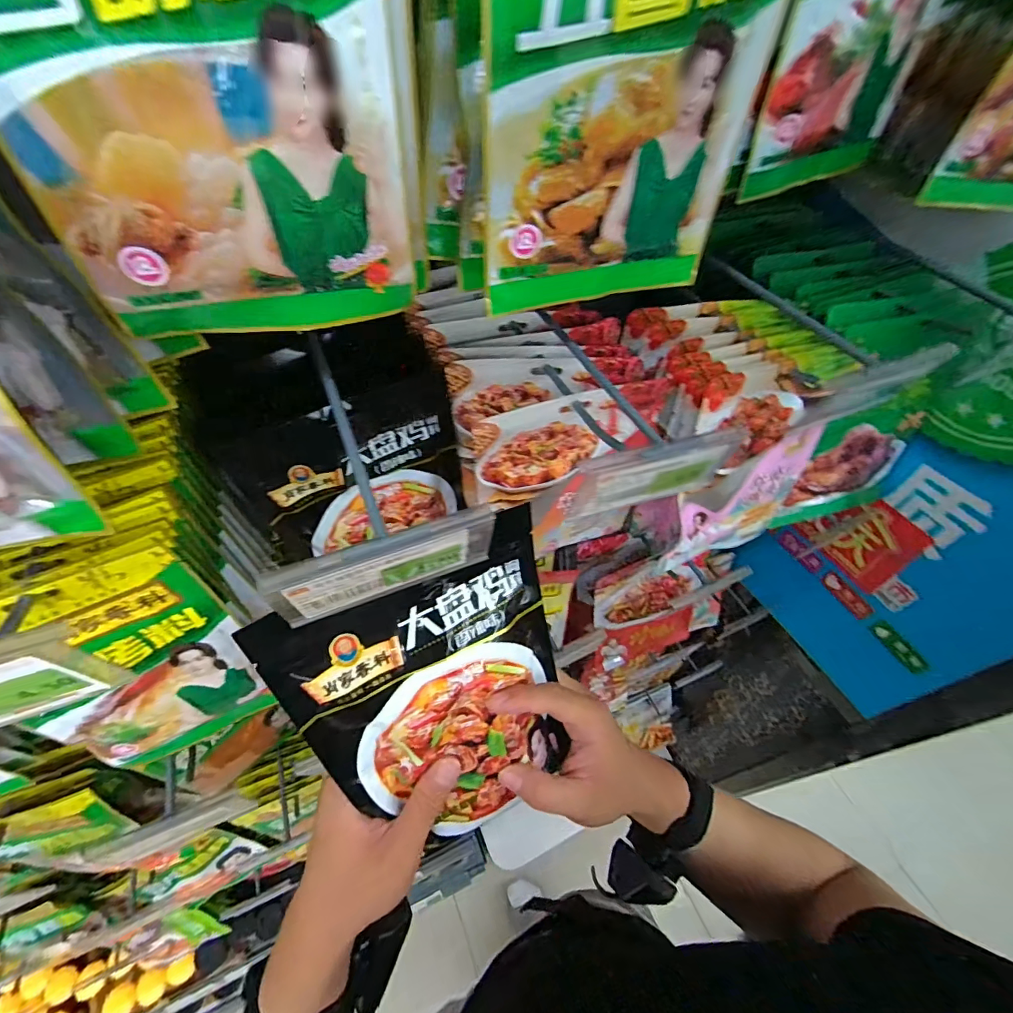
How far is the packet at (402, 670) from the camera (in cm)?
27.5
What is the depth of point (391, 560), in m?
0.204
